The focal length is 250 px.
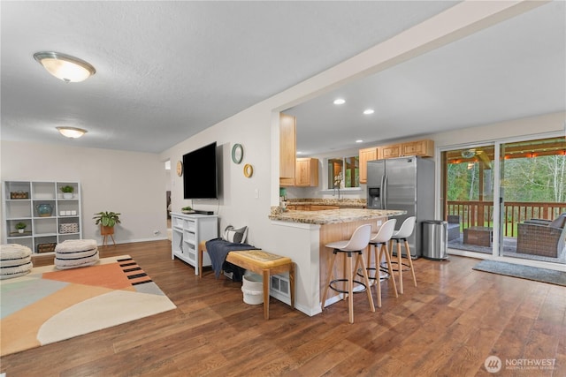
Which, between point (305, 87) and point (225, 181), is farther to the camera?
point (225, 181)

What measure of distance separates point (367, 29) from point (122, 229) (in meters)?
7.27

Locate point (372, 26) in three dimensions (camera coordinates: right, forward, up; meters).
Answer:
(0.64, 1.80, 1.16)

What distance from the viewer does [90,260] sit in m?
4.40

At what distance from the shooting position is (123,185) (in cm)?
678

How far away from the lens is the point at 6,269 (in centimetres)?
378

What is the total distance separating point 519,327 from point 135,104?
4914mm

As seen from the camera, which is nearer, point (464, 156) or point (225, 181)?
point (225, 181)

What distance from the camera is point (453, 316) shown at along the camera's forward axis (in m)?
2.55

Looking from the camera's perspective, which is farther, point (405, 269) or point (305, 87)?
point (405, 269)

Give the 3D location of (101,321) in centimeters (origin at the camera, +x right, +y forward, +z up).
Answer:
(-177, 246, -130)

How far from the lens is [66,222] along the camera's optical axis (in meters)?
6.02

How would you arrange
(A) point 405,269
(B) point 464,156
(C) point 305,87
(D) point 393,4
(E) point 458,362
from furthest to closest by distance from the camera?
(B) point 464,156 > (A) point 405,269 > (C) point 305,87 > (E) point 458,362 > (D) point 393,4

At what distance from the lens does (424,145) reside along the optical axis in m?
4.96

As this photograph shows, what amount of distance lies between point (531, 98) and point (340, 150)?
4.04 m

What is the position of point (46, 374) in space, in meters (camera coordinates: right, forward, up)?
(-1.65, 1.76, -1.30)

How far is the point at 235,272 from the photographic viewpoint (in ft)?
11.4

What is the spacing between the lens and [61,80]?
8.70ft

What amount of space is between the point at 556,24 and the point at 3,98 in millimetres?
5457

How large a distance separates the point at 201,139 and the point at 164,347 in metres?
3.66

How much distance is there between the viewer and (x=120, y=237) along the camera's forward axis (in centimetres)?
667

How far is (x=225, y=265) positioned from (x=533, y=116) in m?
5.40

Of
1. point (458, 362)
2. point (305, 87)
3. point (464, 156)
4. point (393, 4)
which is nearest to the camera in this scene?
point (393, 4)
